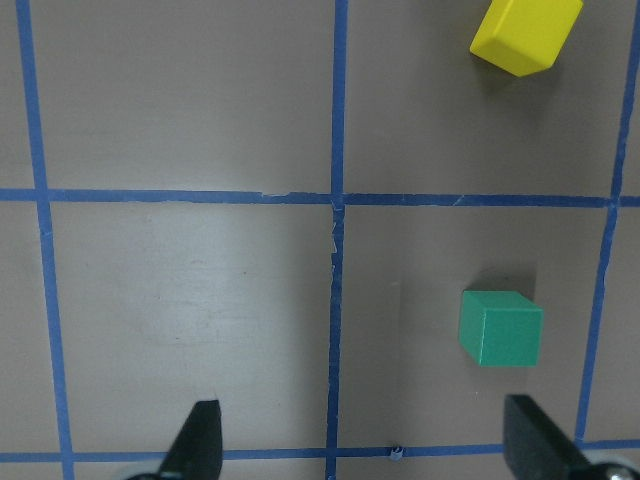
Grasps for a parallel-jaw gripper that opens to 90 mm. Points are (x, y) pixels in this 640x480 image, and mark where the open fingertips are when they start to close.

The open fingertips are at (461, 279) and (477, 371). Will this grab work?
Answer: Yes

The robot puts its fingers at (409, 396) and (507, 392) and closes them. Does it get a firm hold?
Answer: No

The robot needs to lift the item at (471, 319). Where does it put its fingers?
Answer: [[459, 352], [530, 293]]

